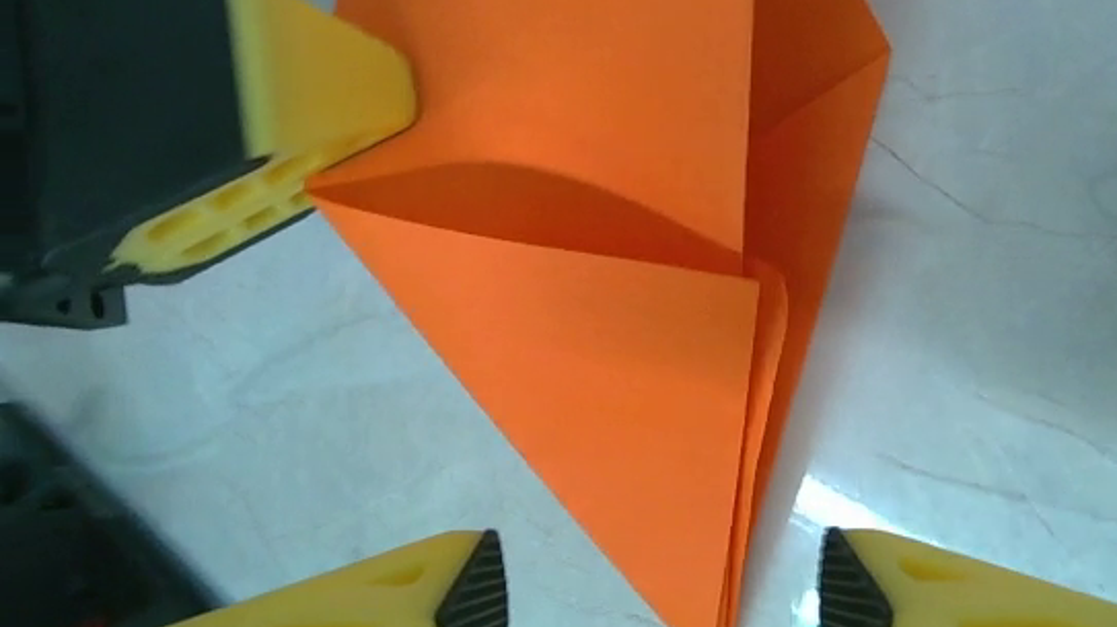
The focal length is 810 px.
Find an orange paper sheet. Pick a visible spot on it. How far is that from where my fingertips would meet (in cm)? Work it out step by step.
Where the fingertips would meet: at (661, 570), depth ≈ 9.3 cm
Orange paper sheet: at (599, 181), depth ≈ 15.4 cm
Forward = object depth - fingertip depth = 15.4 - 9.3 = 6.1 cm
Right of the fingertips ≈ -1.1 cm
Down from the fingertips ≈ -5.1 cm
Total distance = sqrt(forward^2 + right^2 + down^2) = sqrt(6.1^2 + (-1.1)^2 + (-5.1)^2) = 8.0 cm
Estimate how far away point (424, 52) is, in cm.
17.0
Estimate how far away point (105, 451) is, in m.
0.343
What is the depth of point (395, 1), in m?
0.171
